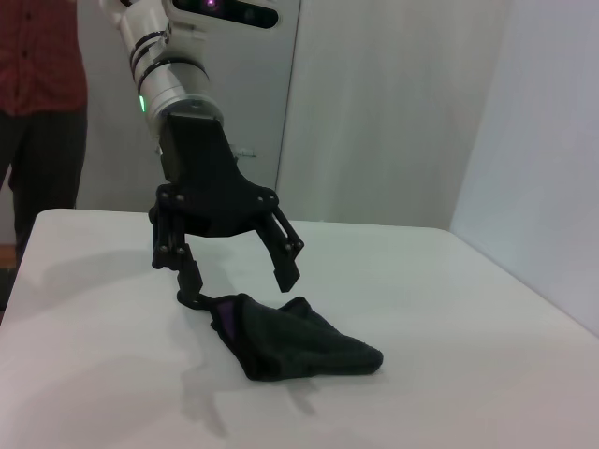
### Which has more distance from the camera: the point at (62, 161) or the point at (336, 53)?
the point at (336, 53)

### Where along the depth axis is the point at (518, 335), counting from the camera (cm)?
around 60.0cm

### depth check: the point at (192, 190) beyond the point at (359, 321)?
no

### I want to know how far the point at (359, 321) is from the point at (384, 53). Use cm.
around 97.0cm

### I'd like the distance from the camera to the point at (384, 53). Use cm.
around 138.0cm

